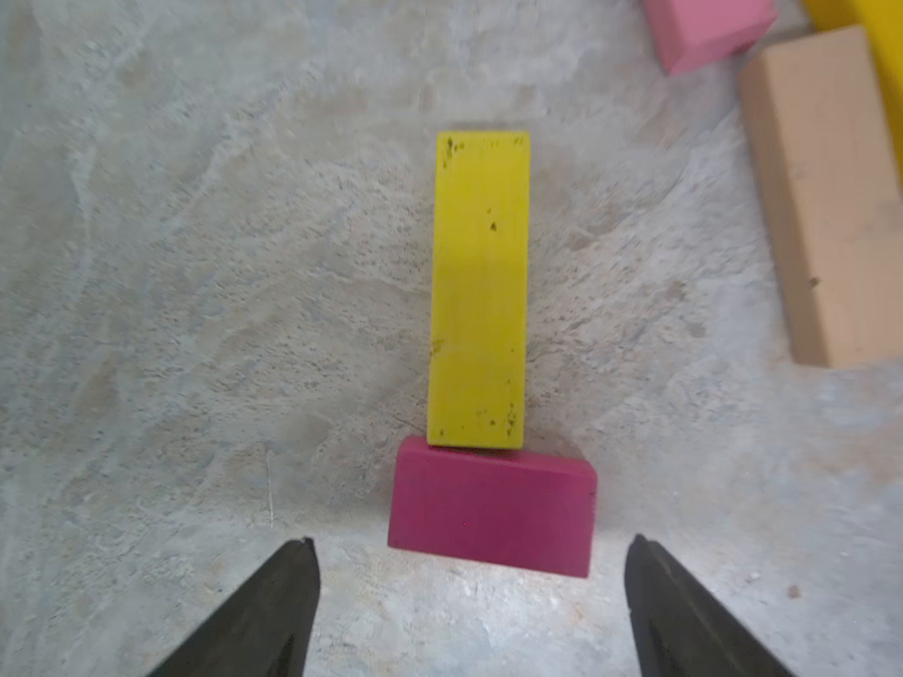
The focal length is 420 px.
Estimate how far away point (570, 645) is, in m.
0.129
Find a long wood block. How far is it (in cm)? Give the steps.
Location: (808, 85)
Endpoints: (798, 40), (866, 362)
Size in pixels = √((866 − 798)² + (362 − 40)²) = 329 px
Real size ≈ 8.6 cm
Depth = focal length × real size / size in pixels = 420 × 8.6 / 329 = 11.0 cm
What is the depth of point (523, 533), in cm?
11.5
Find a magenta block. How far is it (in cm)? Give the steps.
Location: (487, 506)
Endpoints: (393, 490), (593, 520)
Size in pixels = √((593 − 393)² + (520 − 490)²) = 202 px
Real size ≈ 5.5 cm
Depth = focal length × real size / size in pixels = 420 × 5.5 / 202 = 11.4 cm
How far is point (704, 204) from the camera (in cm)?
13.0
